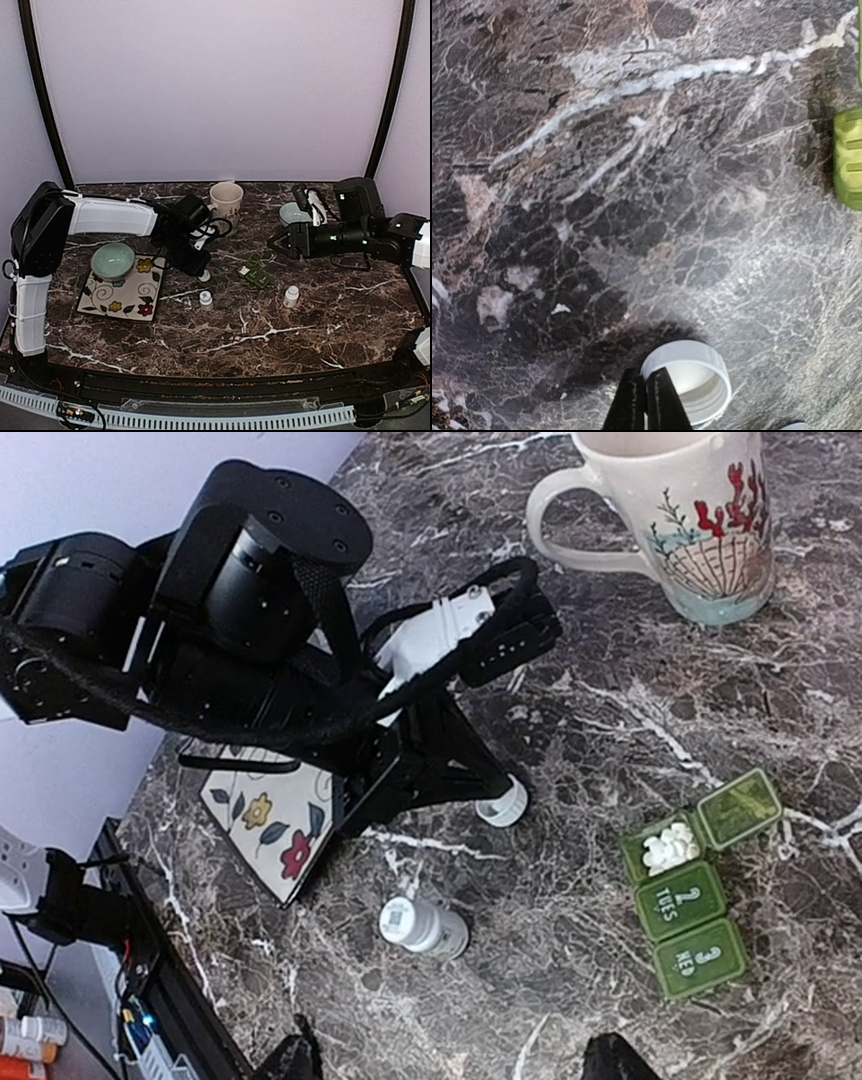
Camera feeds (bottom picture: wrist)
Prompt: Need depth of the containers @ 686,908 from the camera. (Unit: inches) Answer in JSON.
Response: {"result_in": 9.2}

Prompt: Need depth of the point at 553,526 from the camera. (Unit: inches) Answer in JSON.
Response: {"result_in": 16.7}

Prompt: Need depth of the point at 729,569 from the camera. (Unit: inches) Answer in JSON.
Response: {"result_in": 10.2}

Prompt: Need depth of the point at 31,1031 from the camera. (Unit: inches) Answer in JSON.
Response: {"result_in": 21.2}

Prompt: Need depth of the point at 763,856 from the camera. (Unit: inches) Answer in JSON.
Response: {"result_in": 9.6}

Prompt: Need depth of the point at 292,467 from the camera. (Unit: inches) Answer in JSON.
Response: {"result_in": 29.3}

